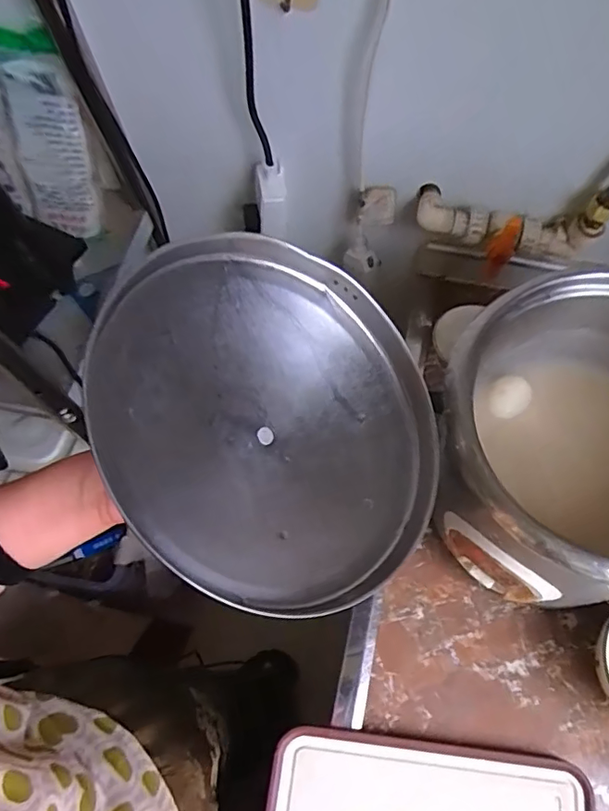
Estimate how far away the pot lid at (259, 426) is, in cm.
35.6
